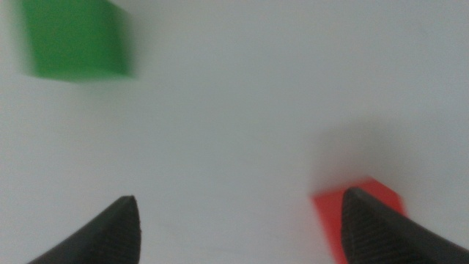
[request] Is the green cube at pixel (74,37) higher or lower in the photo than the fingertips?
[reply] higher
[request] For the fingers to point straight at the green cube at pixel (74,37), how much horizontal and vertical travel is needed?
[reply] left 10.0 cm, up 5.3 cm
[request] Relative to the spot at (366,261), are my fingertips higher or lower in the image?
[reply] higher
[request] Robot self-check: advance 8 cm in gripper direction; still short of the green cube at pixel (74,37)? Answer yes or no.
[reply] yes
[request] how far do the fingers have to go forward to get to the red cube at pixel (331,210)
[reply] 9.8 cm
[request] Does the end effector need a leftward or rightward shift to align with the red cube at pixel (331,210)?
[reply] right
